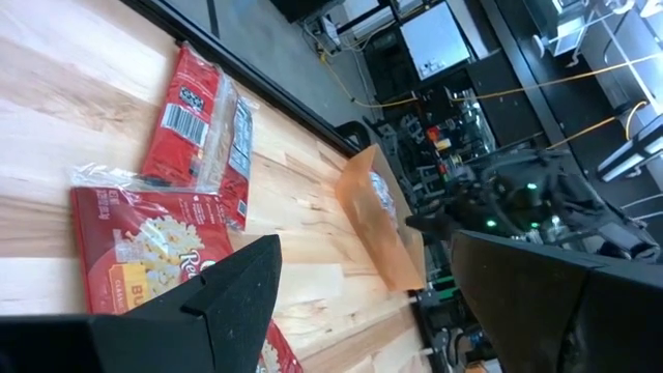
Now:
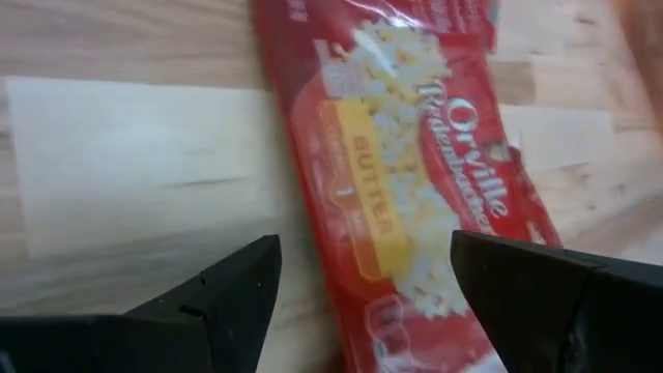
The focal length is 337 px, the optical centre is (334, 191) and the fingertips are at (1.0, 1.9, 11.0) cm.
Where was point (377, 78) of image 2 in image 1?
[153, 250]
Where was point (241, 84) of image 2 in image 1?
[56, 255]
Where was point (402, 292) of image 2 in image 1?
out of view
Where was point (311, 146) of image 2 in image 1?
[101, 293]
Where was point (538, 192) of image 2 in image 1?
[280, 319]
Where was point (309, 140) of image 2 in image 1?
[100, 289]
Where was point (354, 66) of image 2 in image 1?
[138, 244]
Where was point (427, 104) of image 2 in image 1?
[186, 264]
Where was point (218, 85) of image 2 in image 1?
[39, 256]
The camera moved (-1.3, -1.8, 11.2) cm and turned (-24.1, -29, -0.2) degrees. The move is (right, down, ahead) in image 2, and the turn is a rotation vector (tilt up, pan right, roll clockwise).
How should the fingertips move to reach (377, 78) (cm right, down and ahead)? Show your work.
Match in image 1: (153, 250)
Lens distortion: small
Without the rotation = (153, 250) rotated by (24.1, 29, 0.2) degrees = (339, 104)
Disparity in x = 339 - 377 = -38 px
Pixels from centre = 339 - 334 = 5 px
Depth = (focal length * move right - pixels from centre * move ahead) / disparity = (337 * (-1.3) - 5 * 11.2) / (-38) = (-438.1 - 56) / (-38) = -494.1 / (-38) = 13.0 cm
Right of the camera = (x - centre x) * depth / focal length = (377 - 334) * 13.0 / 337 = 1.7 cm
Down from the camera = (y - centre y) * depth / focal length = (78 - 191) * 13.0 / 337 = -4.4 cm
From the fingertips = (right, down, depth) - fingertips = (1.7, -4.4, 13.0) - (1.0, 1.9, 11.0) = (0.7, -6.3, 2.0) cm
Would the fingertips close on that exact spot? no
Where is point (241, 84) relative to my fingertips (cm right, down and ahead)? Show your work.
Match in image 1: (56, 255)
Lens distortion: small, but the shift is too small to rely on once the turn is undone
Depth by eye ≈ 10.7 cm
Right of the camera = (x - centre x) * depth / focal length = (241 - 334) * 10.7 / 337 = -3.0 cm
Down from the camera = (y - centre y) * depth / focal length = (84 - 191) * 10.7 / 337 = -3.4 cm
From the fingertips = (right, down, depth) - fingertips = (-3.0, -3.4, 10.7) - (1.0, 1.9, 11.0) = (-4.0, -5.3, -0.3) cm
Would the fingertips close on that exact spot? no
